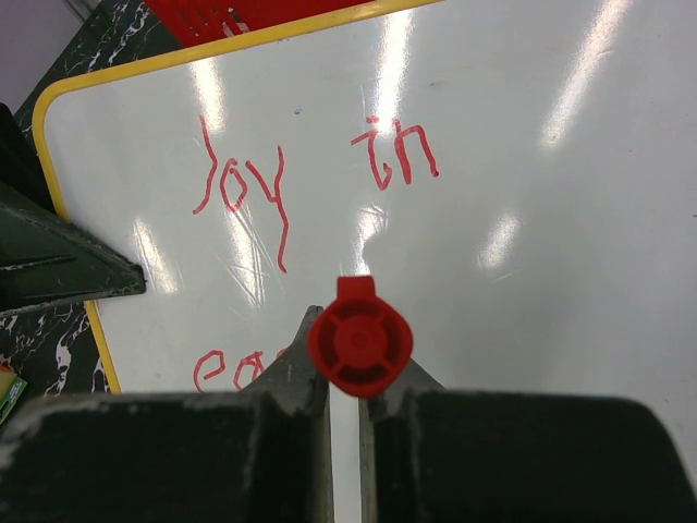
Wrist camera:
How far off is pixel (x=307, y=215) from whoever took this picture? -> around 20.5 cm
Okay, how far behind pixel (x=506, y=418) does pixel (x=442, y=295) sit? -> around 16.5 cm
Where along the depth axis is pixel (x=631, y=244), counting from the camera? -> around 18.1 cm
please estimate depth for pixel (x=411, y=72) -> around 18.2 cm
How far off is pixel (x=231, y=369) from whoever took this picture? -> around 23.0 cm
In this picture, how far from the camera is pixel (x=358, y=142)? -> around 19.3 cm
